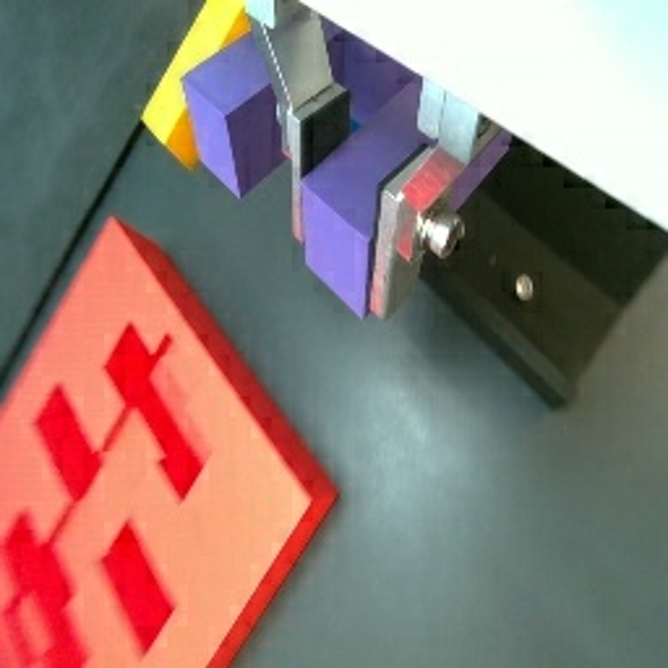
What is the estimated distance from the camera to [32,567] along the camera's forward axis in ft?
1.024

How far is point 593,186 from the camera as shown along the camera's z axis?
0.219m

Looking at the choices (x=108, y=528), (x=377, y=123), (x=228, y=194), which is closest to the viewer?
(x=377, y=123)

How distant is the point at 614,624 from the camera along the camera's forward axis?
216 mm

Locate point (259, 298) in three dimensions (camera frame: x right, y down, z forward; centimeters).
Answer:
(-5.2, -2.3, 32.2)

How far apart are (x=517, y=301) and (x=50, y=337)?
0.344 meters

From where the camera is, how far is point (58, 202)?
387 mm

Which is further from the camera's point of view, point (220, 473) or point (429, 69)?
point (220, 473)

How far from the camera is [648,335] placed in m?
0.230

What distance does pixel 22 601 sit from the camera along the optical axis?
303mm

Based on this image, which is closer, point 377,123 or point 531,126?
point 531,126

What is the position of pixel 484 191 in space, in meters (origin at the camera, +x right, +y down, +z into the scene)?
(0.103, -0.071, 0.265)

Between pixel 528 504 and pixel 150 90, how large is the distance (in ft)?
1.340

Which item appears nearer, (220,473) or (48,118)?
(220,473)

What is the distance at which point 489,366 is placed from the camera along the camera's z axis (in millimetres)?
256

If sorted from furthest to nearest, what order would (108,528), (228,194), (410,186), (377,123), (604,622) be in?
(228,194) > (108,528) > (604,622) > (377,123) > (410,186)

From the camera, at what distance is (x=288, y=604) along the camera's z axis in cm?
27.9

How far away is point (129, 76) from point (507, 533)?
0.420 metres

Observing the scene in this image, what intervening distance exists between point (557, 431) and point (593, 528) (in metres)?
0.043

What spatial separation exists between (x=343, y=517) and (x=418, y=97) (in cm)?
20.0

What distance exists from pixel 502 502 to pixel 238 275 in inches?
8.93

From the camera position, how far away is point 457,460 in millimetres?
255

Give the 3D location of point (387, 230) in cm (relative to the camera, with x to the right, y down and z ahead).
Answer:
(1.8, -2.4, 12.3)
